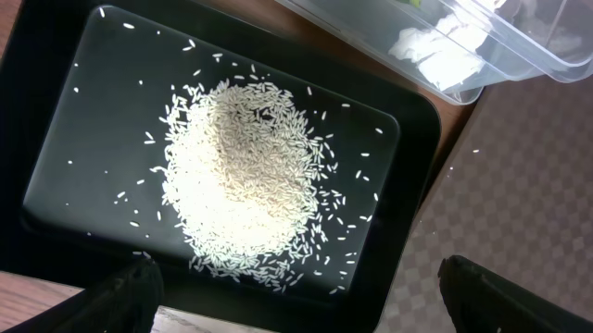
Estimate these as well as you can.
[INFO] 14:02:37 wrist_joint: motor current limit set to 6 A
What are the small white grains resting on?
The grains are resting on a black tray.
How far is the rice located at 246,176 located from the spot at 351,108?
9.9 centimetres.
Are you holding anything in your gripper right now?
No, my gripper is open and doesn't appear to be holding or touching anything.
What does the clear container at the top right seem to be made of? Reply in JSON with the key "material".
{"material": "plastic"}
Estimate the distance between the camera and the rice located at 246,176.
22.9 centimetres.
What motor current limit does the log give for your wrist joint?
The log gives a motor current limit of 6 A.
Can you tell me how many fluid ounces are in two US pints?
There are 32 US fluid ounces in two US pints.
